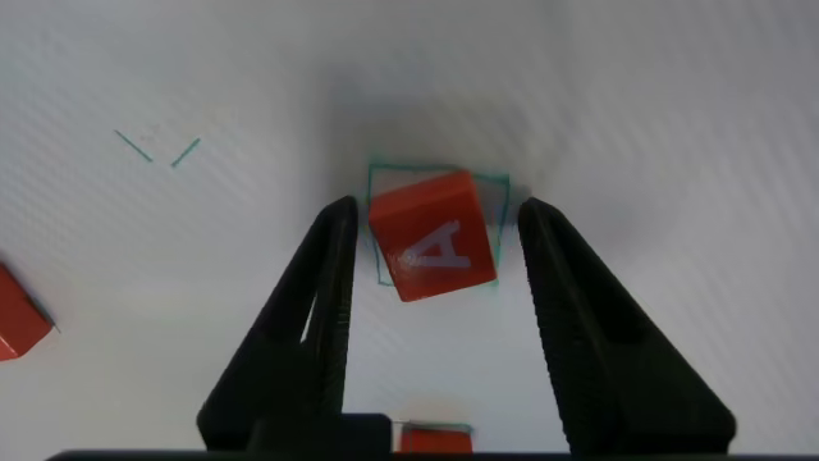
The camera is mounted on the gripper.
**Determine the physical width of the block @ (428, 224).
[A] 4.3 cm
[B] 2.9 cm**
[B]

